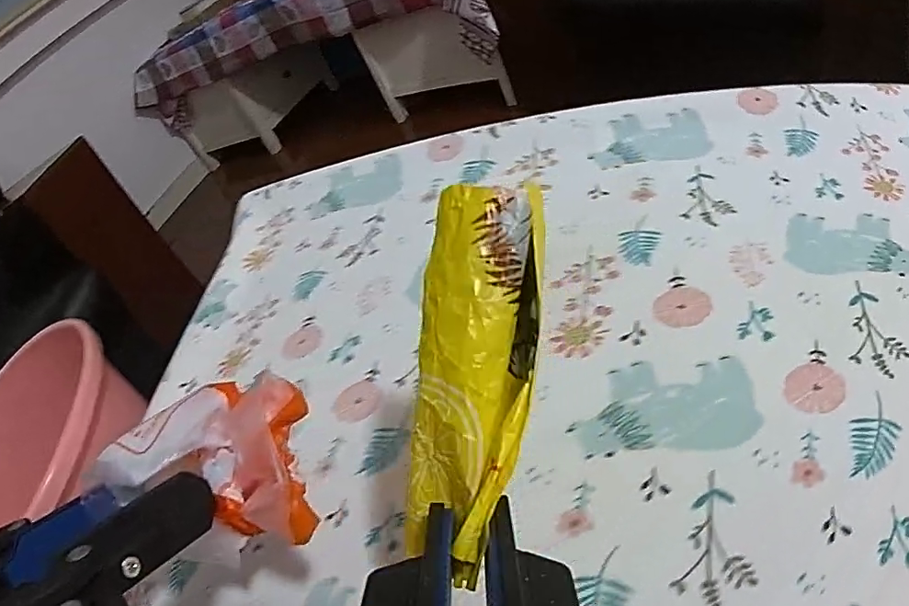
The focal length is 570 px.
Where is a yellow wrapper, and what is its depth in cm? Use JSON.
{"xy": [480, 291], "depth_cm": 12.1}
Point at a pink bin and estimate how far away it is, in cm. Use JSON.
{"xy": [56, 402], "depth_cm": 38.0}
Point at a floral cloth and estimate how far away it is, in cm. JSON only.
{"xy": [853, 418], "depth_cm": 15.7}
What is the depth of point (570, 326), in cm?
22.4
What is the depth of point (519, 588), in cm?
8.9
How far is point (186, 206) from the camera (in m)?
1.83
